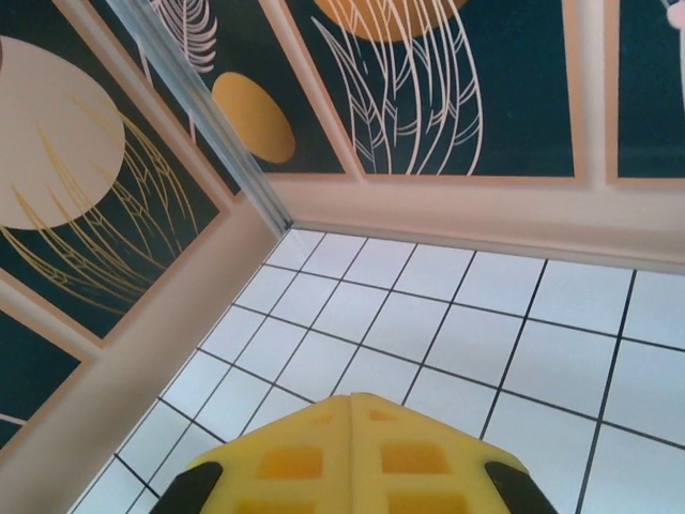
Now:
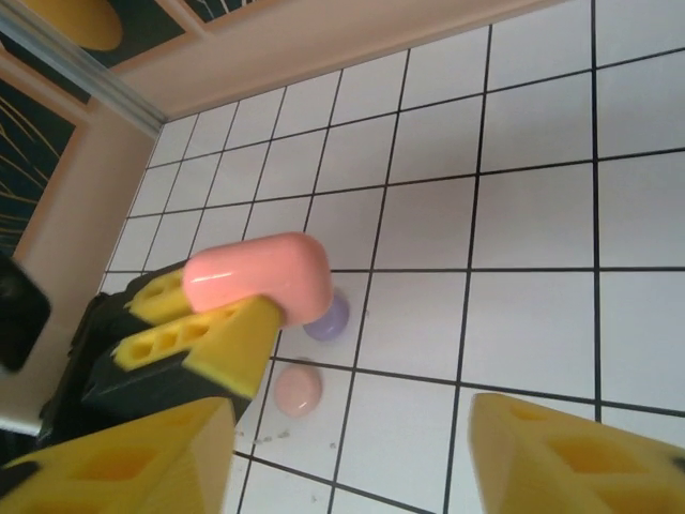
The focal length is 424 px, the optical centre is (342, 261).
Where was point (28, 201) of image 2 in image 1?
[159, 266]
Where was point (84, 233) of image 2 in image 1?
[189, 305]
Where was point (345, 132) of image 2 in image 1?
[466, 314]
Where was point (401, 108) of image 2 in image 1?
[529, 316]
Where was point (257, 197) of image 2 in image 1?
[364, 342]
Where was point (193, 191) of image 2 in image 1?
[302, 306]
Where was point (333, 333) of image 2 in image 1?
out of view
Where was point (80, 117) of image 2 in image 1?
[226, 205]
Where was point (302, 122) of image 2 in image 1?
[425, 286]
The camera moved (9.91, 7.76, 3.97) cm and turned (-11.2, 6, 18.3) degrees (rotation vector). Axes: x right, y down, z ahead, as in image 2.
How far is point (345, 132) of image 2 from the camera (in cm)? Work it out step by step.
Same point in image 1: (466, 314)
Lens distortion: small
Without the rotation = (466, 314) rotated by (11.2, -6, -18.3) degrees = (417, 198)
Disparity in x = 417 - 345 = 72 px
Pixels from centre = 417 - 342 = 75 px
Depth = (focal length * move right - pixels from centre * move ahead) / disparity = (424 * 9.91 - 75 * 3.97) / 72 = (4201.84 - 297.75) / 72 = 3904.09 / 72 = 54.2 cm
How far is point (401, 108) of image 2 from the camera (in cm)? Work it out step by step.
Same point in image 1: (529, 316)
Lens distortion: small
Without the rotation = (529, 316) rotated by (11.2, -6, -18.3) degrees = (474, 181)
Disparity in x = 474 - 401 = 73 px
Pixels from centre = 474 - 342 = 132 px
Depth = (focal length * move right - pixels from centre * move ahead) / disparity = (424 * 9.91 - 132 * 3.97) / 73 = (4201.84 - 524.04) / 73 = 3677.8 / 73 = 50.4 cm
